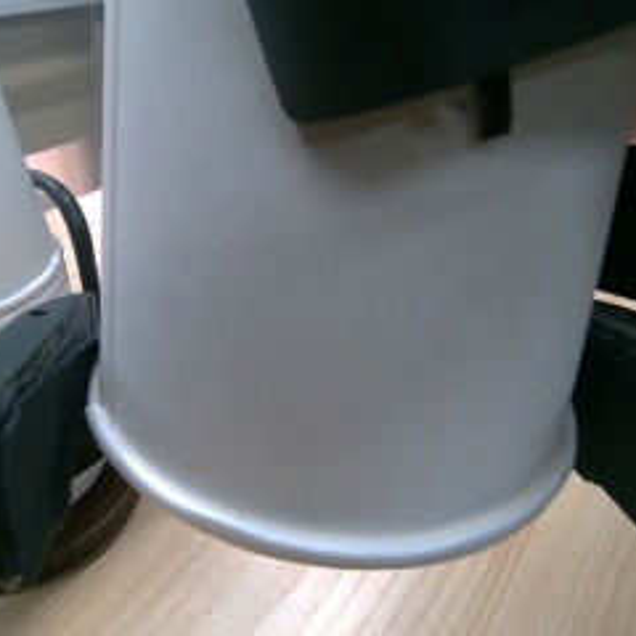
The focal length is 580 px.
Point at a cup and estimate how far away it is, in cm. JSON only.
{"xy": [327, 290], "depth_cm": 6.1}
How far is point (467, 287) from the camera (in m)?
0.062
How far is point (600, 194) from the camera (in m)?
0.065
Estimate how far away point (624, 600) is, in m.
0.210
